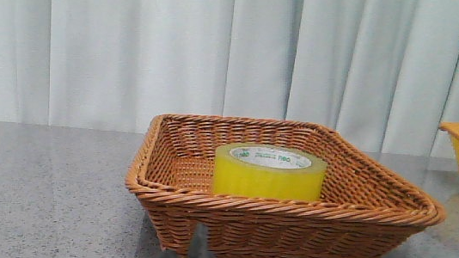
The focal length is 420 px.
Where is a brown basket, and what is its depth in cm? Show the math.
Pixel: (276, 225)
Edge pixels: (125, 182), (437, 203)
Apparent size = √((437 − 125)² + (203 − 182)²) = 313 px
True size ≈ 23.9 cm
Distance = focal length × true size ÷ apparent size = 420 × 23.9 ÷ 313 = 32.1 cm
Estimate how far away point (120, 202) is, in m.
0.453
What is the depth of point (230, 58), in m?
0.735
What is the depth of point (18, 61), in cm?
74.0
